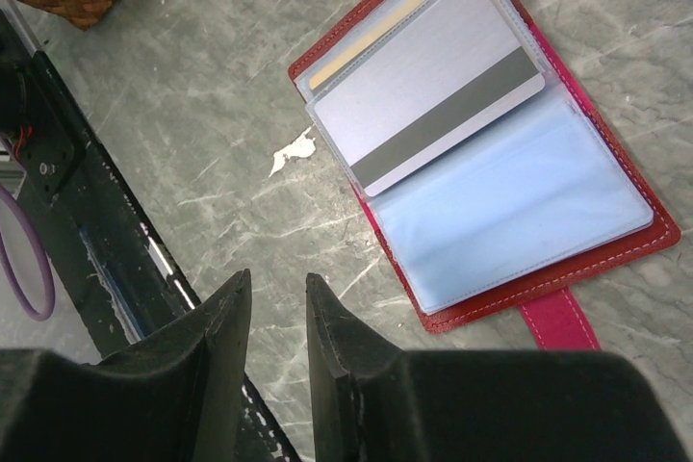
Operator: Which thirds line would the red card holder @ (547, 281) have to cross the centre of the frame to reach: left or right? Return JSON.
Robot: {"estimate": "left"}
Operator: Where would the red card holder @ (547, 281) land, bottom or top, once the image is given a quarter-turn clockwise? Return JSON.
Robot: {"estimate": "bottom"}
